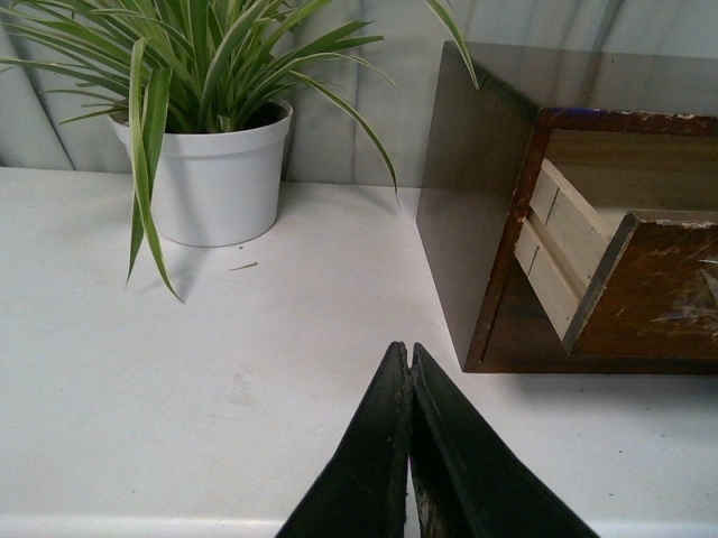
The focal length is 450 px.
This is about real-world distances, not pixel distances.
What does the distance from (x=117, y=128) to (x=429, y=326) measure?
1.136 ft

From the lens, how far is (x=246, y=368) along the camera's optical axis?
352 mm

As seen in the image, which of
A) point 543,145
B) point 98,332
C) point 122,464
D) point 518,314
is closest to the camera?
point 543,145

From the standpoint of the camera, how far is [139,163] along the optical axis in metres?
0.350

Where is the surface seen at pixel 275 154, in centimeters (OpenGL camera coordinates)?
(-8.9, 12.9, -47.5)

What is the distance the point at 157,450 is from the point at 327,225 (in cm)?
33.0

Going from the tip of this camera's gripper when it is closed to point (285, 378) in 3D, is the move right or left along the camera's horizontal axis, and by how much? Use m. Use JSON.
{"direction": "left", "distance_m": 0.066}

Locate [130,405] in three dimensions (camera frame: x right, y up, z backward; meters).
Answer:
(-0.162, -0.092, -0.316)

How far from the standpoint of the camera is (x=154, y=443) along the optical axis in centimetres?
29.3

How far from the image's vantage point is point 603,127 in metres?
0.244

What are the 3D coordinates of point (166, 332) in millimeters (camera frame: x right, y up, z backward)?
(-164, -49, -379)

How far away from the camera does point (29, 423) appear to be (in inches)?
11.79

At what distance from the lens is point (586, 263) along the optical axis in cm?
20.6

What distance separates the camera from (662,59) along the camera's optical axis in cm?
45.5

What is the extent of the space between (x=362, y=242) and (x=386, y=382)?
17.54 inches

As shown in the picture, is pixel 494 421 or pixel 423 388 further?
pixel 494 421

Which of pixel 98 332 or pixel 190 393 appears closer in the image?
pixel 190 393

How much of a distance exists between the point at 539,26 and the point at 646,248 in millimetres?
435

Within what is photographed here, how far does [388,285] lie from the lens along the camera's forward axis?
0.458 metres

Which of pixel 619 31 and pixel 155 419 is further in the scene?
pixel 619 31

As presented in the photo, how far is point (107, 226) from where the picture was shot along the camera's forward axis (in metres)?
0.518

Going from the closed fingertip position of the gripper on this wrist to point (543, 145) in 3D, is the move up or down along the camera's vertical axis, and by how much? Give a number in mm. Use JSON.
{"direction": "up", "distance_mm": 94}

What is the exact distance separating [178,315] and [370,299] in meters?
0.176

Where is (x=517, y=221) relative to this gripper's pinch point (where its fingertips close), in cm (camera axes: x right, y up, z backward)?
(9.0, 5.5, -17.6)

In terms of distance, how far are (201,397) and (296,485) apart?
0.331 ft

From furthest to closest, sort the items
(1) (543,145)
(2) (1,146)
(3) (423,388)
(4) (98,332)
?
(2) (1,146) > (4) (98,332) > (1) (543,145) > (3) (423,388)

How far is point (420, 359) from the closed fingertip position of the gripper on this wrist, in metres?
0.011
